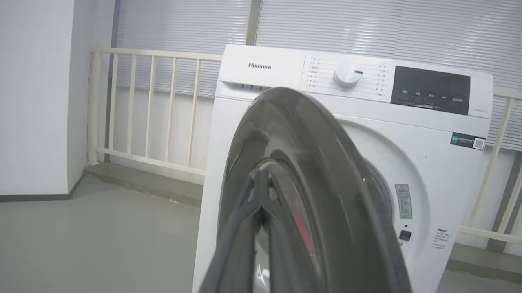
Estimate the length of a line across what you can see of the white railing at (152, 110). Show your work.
Real size ≈ 73.8 cm
Edge pixels: (149, 163), (157, 50)
Size in the image = sqrt((157 - 149)^2 + (163 - 50)^2) = 113 px
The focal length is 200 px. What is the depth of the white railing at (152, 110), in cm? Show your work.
Distance from the camera = focal length * real size / size in the image = 200 * 73.8 / 113 = 130.6 cm
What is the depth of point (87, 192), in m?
1.135
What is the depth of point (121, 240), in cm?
84.2
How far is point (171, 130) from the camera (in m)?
1.326
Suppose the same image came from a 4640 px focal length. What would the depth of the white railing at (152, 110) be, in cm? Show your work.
Distance from the camera = focal length * real size / size in the image = 4640 * 73.8 / 113 = 3030.4 cm
